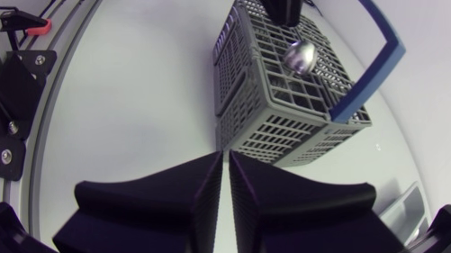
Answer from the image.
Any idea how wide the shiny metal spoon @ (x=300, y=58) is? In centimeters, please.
3.1 cm
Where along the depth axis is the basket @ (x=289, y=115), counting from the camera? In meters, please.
That's 0.162 m.
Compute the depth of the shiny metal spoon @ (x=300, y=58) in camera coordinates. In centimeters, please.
The depth is 17.9 cm.
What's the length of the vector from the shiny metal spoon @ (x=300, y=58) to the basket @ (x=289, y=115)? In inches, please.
2.2 in or so.
